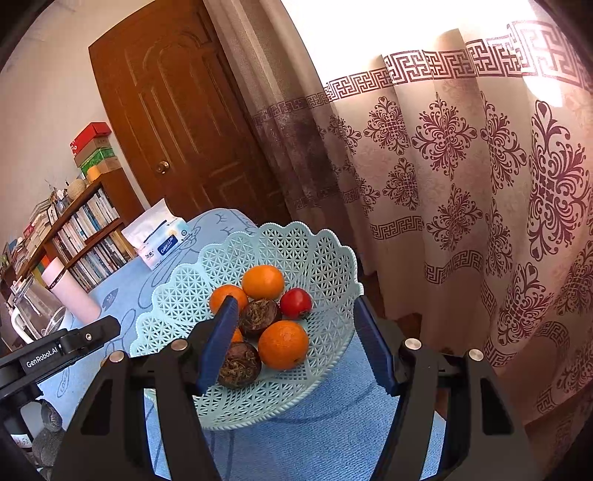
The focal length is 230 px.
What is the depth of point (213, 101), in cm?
102.3
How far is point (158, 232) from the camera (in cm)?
42.2
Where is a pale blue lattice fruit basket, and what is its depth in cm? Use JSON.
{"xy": [315, 262], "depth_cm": 22.0}
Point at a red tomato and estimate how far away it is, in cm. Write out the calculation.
Pixel: (295, 303)
Endpoints: (280, 309), (310, 296)
Size in the image = √((310 − 280)² + (309 − 296)²) = 33 px
Actual size ≈ 2.8 cm
Depth = focal length × actual size / size in the image = 230 × 2.8 / 33 = 19.5 cm
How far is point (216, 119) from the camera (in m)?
1.07
